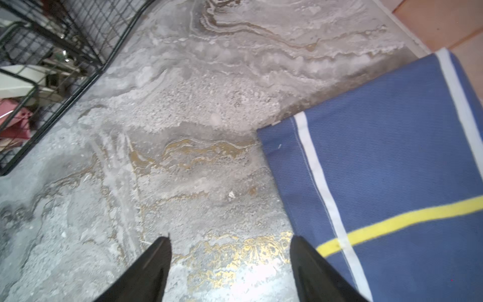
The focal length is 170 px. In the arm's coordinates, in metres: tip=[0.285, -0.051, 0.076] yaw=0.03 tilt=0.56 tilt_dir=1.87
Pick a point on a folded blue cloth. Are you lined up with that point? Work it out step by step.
Folded blue cloth: pixel (392, 170)
Going straight down, the gripper lands at: (247, 211)
Error right in the picture ≈ 0.119 m
Error up in the picture ≈ 0.039 m
Picture right, in the arm's axes = (cos(yaw), sin(yaw)) = (cos(0.03), sin(0.03)) = (1.000, 0.030)
Picture up, in the arm's axes = (-sin(yaw), cos(yaw)) = (-0.030, 1.000)
Move = error right × picture right + error up × picture up = 0.119 × (1.000, 0.030) + 0.039 × (-0.030, 1.000) = (0.118, 0.043) m
Target = tip + move = (0.285, -0.051) + (0.118, 0.043) = (0.403, -0.008) m
Distance to move = √(0.118² + 0.043²) = 0.126 m
Lined up (within 0.02 m)? 0.126 ≥ 0.02, so no
